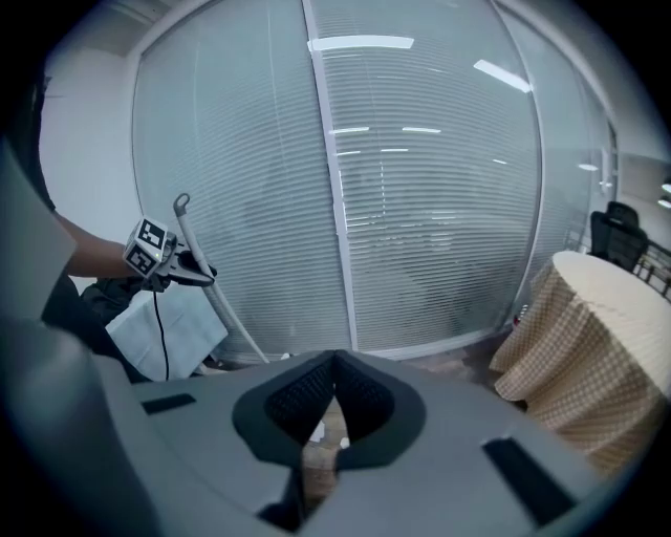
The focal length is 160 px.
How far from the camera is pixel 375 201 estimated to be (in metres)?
0.529

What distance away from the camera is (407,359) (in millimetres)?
905

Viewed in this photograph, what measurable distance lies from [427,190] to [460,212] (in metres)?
0.180

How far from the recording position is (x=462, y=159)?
17.04 inches

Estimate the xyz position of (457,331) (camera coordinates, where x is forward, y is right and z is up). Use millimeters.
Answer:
(833, 766, -393)

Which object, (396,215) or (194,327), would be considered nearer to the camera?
(396,215)

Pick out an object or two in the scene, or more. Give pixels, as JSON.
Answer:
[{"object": "blind-covered glass wall", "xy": [419, 209]}]

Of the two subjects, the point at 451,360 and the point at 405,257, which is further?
the point at 451,360

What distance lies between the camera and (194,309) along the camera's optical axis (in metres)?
0.631

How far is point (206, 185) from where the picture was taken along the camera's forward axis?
1.626 feet

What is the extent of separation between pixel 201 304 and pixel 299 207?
0.721 metres

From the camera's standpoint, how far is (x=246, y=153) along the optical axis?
456 millimetres

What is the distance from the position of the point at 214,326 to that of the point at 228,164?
0.822 m

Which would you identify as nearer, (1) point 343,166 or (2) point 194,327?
(1) point 343,166

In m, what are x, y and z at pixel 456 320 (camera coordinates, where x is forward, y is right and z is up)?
(0.787, 0.704, -0.296)

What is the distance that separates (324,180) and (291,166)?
5.01 inches

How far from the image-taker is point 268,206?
1.790 ft

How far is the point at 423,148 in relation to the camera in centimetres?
43.4
